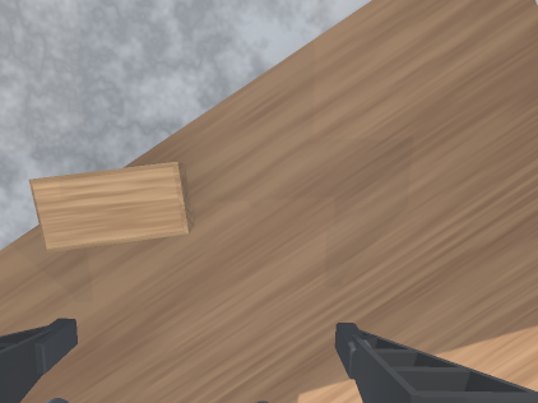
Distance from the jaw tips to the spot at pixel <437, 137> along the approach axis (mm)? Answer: 22 mm.
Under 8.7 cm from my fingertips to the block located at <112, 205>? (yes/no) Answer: Yes.
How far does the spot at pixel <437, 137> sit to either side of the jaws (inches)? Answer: 3.2 in to the right.
